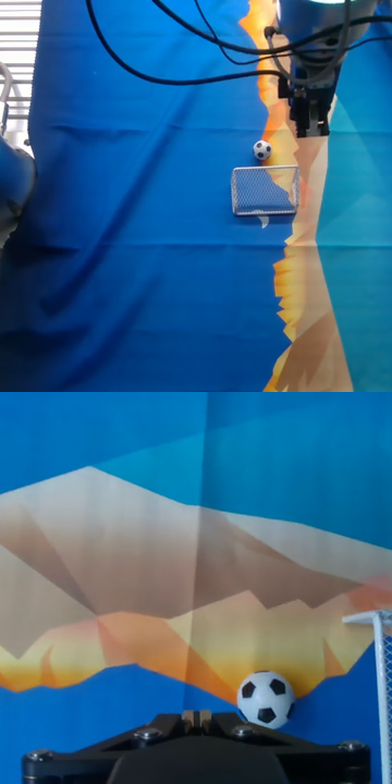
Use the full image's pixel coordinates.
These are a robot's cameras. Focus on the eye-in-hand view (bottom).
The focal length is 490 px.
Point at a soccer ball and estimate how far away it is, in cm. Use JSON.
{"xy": [266, 698], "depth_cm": 27.6}
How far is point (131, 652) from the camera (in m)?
0.306
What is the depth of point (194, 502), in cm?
32.4
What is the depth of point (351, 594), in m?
0.320
